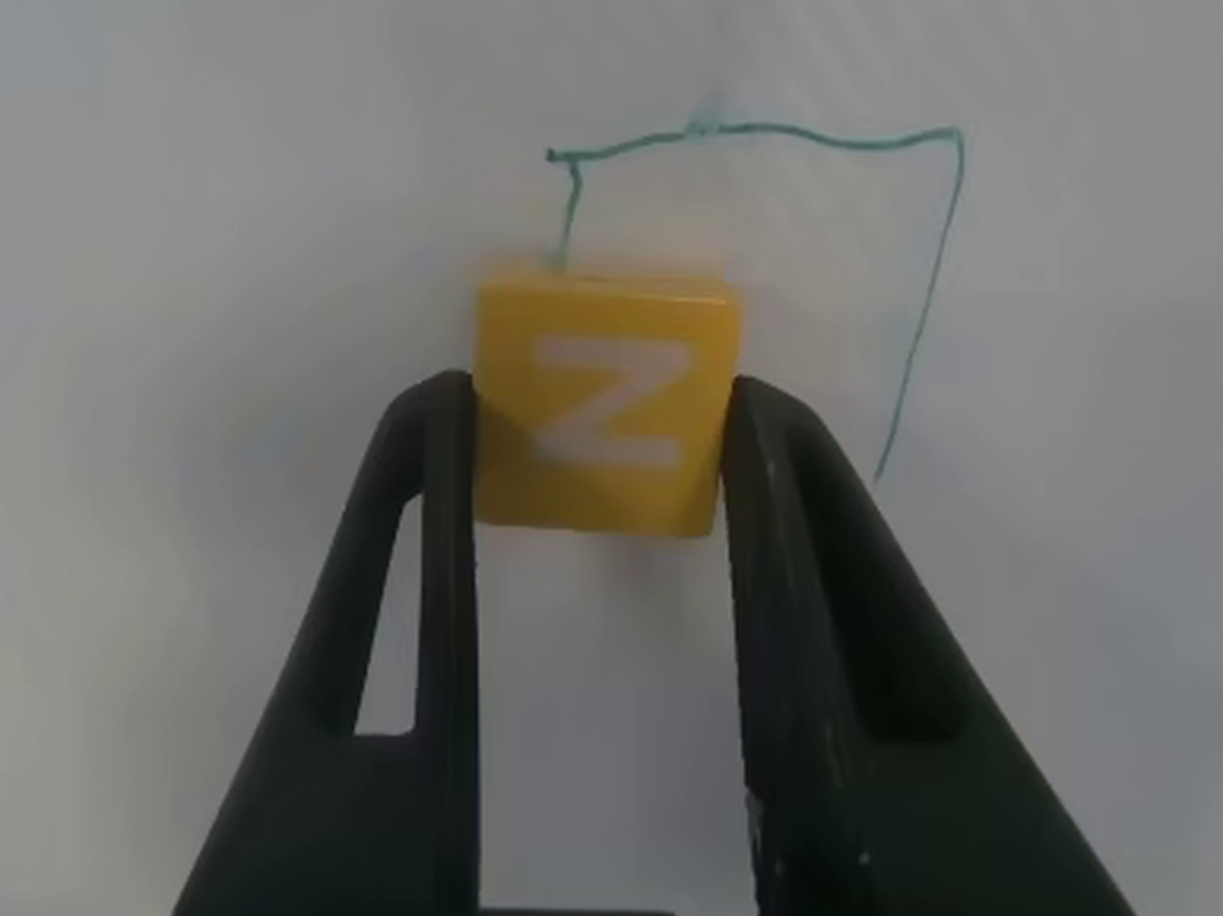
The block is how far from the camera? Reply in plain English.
The block lies at roughly 12.2 centimetres from the camera.
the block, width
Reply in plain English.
The true width of the block is 2.9 centimetres.
